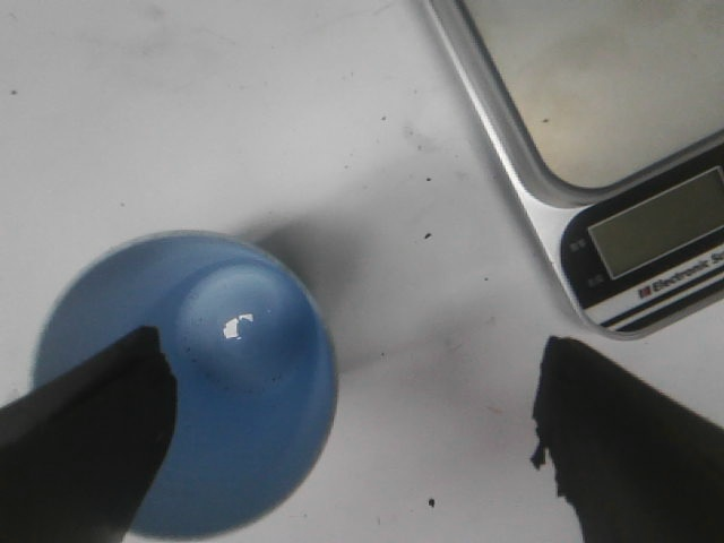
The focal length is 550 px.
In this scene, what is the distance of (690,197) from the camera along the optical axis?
0.668 ft

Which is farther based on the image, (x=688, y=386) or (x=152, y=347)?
(x=688, y=386)

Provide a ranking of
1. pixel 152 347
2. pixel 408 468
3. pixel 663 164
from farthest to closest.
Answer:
pixel 408 468 > pixel 663 164 > pixel 152 347

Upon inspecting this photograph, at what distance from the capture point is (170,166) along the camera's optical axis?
8.68 inches

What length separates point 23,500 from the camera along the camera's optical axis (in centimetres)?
6.4

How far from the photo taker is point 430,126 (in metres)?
0.223

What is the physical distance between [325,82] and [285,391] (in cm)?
12.2

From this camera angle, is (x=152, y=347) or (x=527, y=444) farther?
(x=527, y=444)

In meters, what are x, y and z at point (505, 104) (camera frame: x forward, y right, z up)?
(0.188, 0.048, 0.048)

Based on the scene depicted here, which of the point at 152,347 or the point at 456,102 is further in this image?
the point at 456,102

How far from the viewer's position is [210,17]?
223 mm

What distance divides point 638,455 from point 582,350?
0.069ft

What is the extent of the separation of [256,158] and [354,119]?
0.042 m

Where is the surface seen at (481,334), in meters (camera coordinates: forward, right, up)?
(0.221, 0.047, -0.035)

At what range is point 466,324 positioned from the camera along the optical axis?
221mm

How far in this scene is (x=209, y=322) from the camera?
0.713ft

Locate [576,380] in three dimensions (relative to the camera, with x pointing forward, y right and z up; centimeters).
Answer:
(9.1, 3.5, -2.2)

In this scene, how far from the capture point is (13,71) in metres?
0.220

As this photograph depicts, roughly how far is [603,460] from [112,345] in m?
0.078

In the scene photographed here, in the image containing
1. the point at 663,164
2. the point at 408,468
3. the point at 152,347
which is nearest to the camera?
the point at 152,347

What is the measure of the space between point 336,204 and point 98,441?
0.497ft

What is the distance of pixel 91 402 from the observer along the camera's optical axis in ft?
0.251

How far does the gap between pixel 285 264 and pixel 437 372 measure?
7.4 cm
